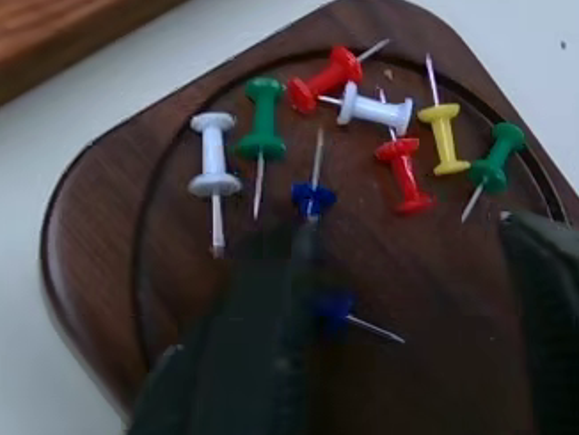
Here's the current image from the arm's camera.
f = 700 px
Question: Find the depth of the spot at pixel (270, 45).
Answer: 123 mm

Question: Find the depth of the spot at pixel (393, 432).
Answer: 114 mm

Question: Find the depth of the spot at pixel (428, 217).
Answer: 126 mm

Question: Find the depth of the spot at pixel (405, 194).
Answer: 125 mm

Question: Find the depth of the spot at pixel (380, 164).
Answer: 126 mm

